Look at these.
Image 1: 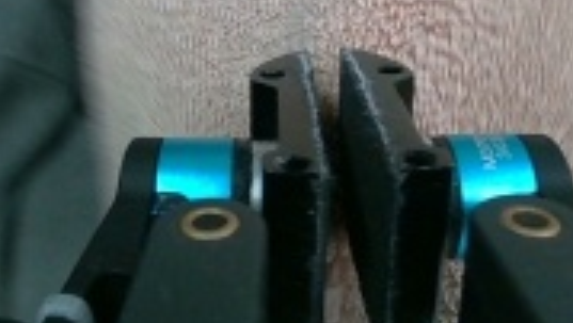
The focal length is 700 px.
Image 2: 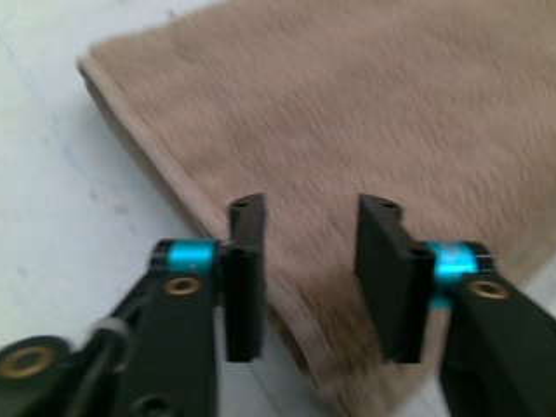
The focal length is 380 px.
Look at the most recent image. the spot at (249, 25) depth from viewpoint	19.4 cm.
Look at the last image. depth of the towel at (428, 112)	16.9 cm.
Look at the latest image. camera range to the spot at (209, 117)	16.5 cm.
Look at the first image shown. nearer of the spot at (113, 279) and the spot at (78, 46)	The spot at (113, 279).
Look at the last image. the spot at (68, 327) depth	12.8 cm.
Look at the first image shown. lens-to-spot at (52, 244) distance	22.8 cm.
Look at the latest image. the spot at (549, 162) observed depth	15.5 cm.
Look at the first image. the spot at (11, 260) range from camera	22.5 cm.
